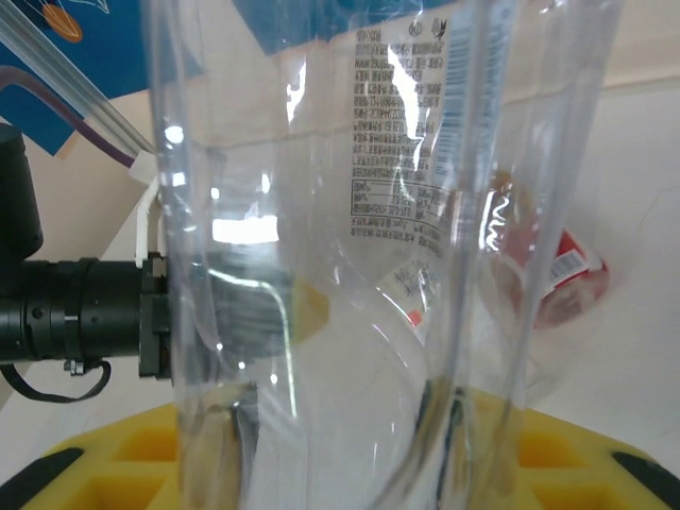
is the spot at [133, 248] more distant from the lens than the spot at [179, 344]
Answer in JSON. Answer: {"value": true}
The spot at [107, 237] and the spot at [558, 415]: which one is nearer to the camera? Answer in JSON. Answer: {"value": "spot at [558, 415]"}
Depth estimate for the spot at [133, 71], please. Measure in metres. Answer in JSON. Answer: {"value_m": 0.682}
